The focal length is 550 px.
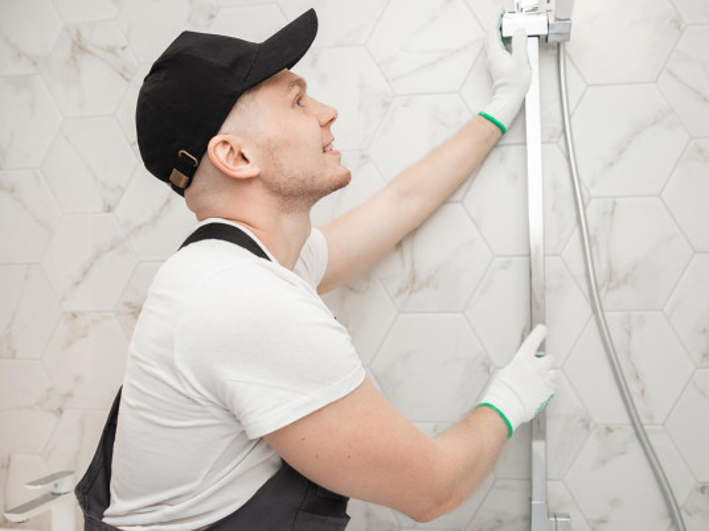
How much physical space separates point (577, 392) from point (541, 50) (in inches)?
27.3

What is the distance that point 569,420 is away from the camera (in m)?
1.08

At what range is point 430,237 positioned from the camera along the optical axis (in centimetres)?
114

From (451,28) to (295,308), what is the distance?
0.73m

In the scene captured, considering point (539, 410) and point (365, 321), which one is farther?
point (365, 321)

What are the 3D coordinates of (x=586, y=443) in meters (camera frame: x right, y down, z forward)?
(0.46, 0.35, 1.08)

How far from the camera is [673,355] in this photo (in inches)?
41.1

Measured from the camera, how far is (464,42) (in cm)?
112

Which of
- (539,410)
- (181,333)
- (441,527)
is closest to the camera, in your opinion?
(181,333)

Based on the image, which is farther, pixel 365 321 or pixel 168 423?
pixel 365 321

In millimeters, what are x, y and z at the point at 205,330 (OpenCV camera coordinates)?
(-194, 85, 724)

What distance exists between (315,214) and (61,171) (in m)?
0.62

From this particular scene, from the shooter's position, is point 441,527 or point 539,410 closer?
point 539,410

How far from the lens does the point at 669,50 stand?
1.04 m

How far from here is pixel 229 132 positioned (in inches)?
35.1

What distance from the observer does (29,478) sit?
1.36 metres

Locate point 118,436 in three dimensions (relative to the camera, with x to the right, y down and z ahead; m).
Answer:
(-0.36, 0.26, 0.85)

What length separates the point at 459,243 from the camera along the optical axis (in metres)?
1.13

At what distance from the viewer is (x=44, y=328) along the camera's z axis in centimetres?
134

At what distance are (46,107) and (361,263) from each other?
0.86 metres

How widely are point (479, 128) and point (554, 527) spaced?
2.57 feet

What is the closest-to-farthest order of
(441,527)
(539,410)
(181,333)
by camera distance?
1. (181,333)
2. (539,410)
3. (441,527)

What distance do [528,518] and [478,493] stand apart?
0.11 m
